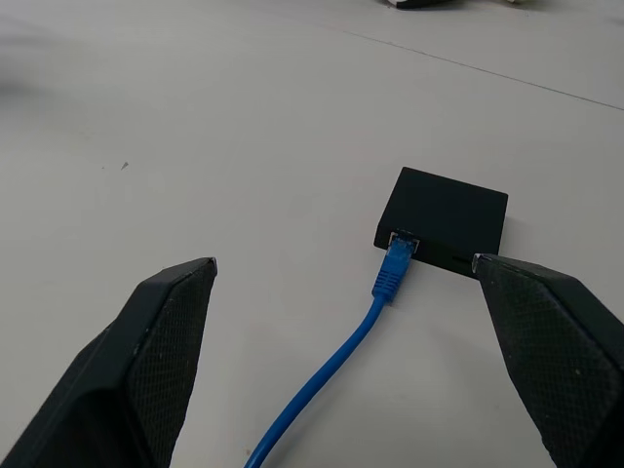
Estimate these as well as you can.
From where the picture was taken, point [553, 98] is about 0.283 meters away.
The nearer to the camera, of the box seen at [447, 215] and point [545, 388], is point [545, 388].
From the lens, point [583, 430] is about 0.062 meters away.
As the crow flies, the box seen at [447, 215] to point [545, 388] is 0.111 meters.
